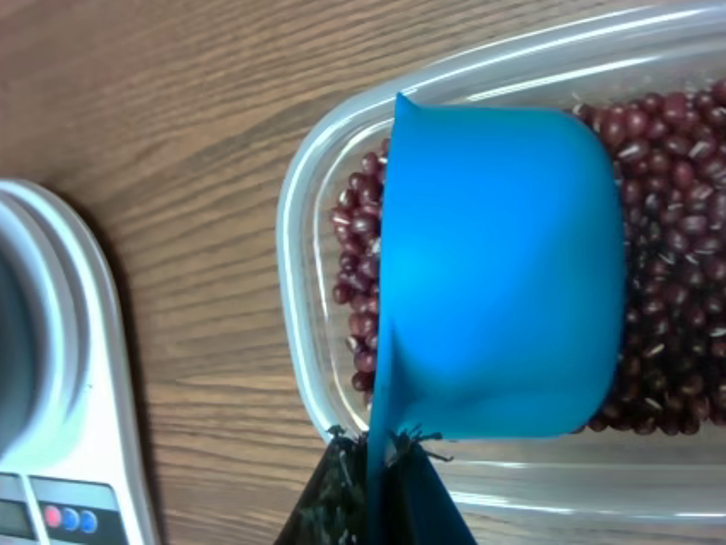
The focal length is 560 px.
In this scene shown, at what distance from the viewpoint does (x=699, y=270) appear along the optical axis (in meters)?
0.14

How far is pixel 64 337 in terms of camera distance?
0.869 ft

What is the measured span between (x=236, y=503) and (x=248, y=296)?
10.4 cm

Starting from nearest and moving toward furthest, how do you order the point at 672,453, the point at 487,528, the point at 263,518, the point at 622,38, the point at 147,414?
the point at 622,38, the point at 672,453, the point at 487,528, the point at 263,518, the point at 147,414

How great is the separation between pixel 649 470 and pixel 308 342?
0.10 m

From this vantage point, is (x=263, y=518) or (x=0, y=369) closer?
(x=0, y=369)

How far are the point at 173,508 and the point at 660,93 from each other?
292 mm

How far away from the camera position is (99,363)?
0.28m

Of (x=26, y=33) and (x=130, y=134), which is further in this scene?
(x=26, y=33)

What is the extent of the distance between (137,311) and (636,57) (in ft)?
0.84

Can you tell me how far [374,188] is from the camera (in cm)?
16.0

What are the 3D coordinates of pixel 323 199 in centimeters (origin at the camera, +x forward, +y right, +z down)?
(16.3, -1.1, -2.2)

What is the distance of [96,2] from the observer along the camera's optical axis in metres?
0.29

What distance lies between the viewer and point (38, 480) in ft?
1.02

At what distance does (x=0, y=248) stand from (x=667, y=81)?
281 mm

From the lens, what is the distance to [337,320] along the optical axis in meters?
0.17

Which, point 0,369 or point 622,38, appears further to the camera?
point 0,369

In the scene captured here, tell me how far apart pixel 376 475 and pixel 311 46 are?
0.20 metres

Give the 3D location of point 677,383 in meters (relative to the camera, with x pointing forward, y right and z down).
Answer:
(0.144, 0.084, 0.030)

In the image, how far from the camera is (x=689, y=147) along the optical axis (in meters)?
0.14

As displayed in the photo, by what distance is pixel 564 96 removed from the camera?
0.14 m

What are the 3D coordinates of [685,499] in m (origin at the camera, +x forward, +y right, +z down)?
(0.126, 0.076, 0.053)

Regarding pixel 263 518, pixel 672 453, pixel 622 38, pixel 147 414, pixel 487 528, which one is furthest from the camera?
pixel 147 414
